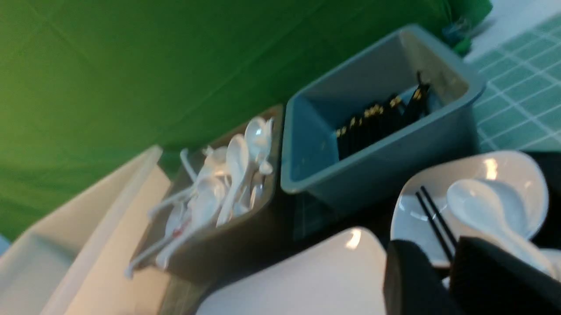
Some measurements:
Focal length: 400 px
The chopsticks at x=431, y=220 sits 13.7 in from the camera.
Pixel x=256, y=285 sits 17.2 in from the camera.
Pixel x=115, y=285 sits 19.6 in from the camera.
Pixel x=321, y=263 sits 16.0 in from the camera.
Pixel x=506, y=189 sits 13.0 in from the camera.
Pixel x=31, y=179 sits 33.5 in from the camera.
